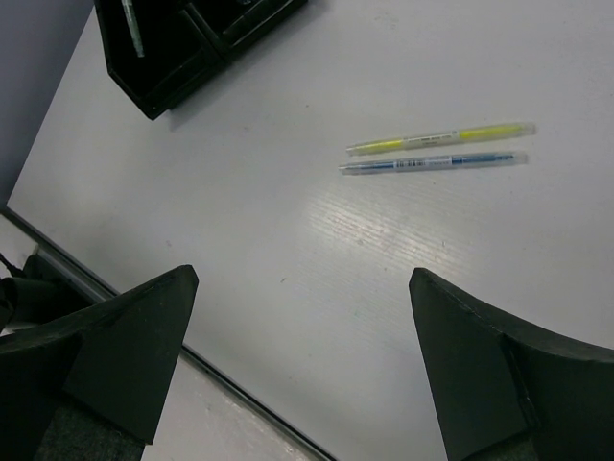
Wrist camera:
| the blue pen at (x=493, y=158) left-right relation to gripper | right |
| end effector tip to the yellow pen at (x=510, y=130) distance (millimeters) | 233 |
| fingers to the blue pen at (x=493, y=158) forward along the approach axis (millimeters) | 149 |
